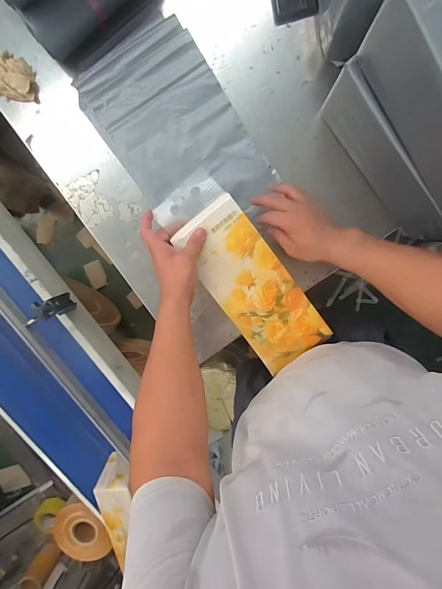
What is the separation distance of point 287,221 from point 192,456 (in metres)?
0.376

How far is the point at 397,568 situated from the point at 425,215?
0.499 meters

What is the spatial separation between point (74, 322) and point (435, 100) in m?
0.869

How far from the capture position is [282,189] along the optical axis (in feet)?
1.775

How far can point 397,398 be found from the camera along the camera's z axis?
0.267 metres

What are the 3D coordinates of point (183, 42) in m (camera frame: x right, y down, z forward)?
(-0.071, -0.469, 0.579)

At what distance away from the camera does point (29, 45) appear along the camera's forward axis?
23.55 inches

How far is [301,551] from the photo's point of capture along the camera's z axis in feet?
0.653

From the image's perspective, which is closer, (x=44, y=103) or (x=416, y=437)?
(x=416, y=437)

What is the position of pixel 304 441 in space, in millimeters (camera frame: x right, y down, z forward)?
(78, 137, 288)

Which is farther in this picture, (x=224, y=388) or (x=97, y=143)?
(x=224, y=388)

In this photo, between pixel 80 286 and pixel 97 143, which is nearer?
pixel 97 143

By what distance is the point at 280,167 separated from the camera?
0.594m

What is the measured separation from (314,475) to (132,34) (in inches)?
29.87

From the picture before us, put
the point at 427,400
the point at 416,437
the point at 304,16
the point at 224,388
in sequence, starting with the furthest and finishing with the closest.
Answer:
the point at 224,388, the point at 304,16, the point at 427,400, the point at 416,437

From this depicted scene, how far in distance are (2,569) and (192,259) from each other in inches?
74.04

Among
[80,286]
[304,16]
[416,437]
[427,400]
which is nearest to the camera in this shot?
[416,437]

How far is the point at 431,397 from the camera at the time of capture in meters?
0.249

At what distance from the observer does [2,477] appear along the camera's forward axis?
166.1cm

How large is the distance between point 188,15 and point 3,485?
218.3cm

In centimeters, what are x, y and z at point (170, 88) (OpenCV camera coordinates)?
(-9.7, -39.1, 59.1)

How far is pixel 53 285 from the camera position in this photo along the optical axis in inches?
33.75

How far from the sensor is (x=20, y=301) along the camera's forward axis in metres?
0.761
